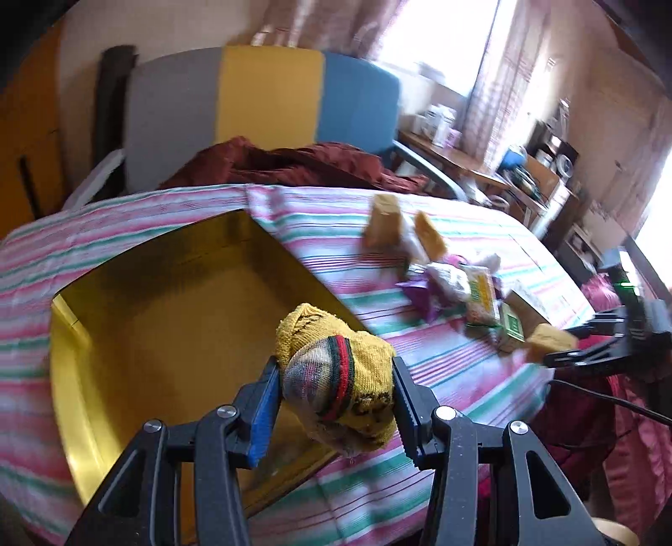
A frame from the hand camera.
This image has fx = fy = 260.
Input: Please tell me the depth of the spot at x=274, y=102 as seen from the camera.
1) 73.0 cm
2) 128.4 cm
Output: 1
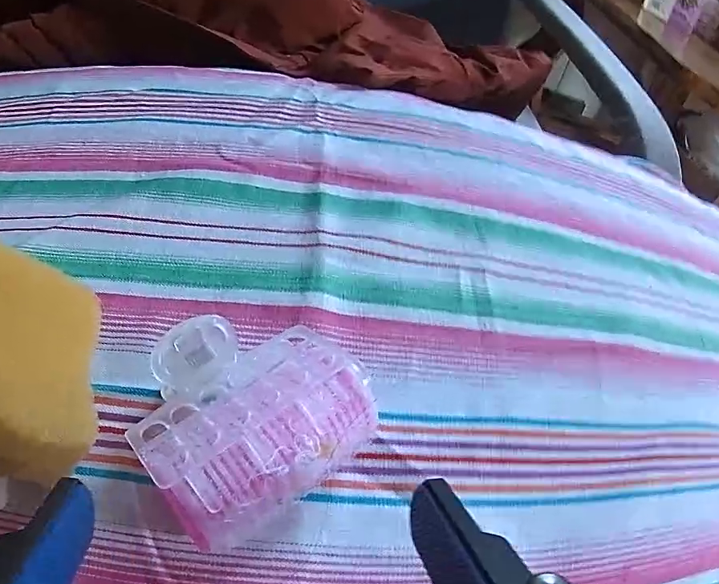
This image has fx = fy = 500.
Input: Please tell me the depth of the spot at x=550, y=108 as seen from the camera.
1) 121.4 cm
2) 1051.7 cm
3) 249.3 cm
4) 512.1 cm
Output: 1
